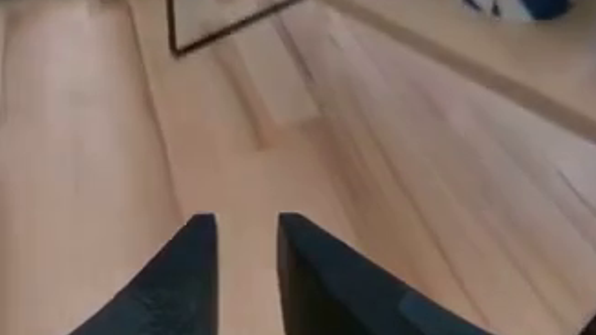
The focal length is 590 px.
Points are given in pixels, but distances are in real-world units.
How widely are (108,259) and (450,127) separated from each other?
292mm

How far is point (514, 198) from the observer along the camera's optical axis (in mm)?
457

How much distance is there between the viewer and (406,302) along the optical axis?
0.248 ft

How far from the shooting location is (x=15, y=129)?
0.48m

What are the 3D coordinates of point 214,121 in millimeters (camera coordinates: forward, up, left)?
(500, 39, 72)

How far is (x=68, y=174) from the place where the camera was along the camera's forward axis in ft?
1.47

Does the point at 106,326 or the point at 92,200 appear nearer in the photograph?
the point at 106,326

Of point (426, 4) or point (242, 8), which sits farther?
point (242, 8)

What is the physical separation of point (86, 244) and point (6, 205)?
78 millimetres

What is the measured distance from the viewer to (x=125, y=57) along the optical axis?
0.56 m

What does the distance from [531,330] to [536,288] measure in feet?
0.10

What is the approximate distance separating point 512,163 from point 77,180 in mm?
334

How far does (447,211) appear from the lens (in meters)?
0.44

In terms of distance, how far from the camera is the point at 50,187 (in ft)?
1.43

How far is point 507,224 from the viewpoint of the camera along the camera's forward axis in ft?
1.44

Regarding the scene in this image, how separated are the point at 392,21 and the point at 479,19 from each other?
4.8cm

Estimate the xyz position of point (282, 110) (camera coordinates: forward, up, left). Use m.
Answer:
(0.513, 0.049, 0.015)

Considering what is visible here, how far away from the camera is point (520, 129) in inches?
20.05

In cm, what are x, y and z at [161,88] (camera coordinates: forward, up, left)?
(52.7, 7.2, 12.5)

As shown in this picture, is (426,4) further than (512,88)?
Yes

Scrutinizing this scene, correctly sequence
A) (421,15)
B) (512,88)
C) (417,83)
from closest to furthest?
(512,88) < (421,15) < (417,83)

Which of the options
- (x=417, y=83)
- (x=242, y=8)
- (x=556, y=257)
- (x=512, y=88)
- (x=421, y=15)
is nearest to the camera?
(x=512, y=88)

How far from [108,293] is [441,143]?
28.1cm
